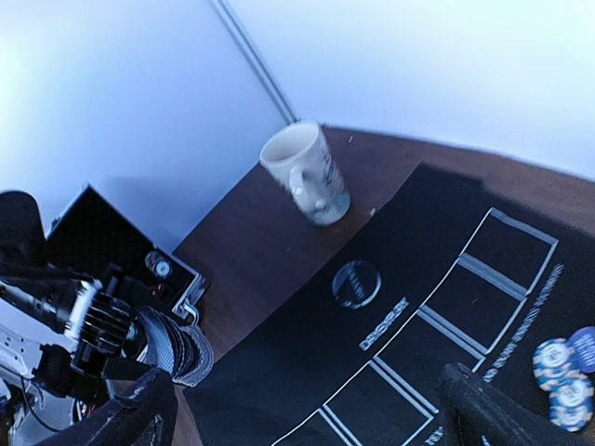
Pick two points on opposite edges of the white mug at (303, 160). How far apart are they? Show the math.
Actual size ≈ 15.5 cm
Edges: (279, 132), (346, 210)
Size in pixels = sqrt((346 - 279)^2 + (210 - 132)^2) = 103 px
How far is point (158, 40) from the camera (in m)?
0.548
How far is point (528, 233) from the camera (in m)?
0.302
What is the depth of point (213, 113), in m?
0.686
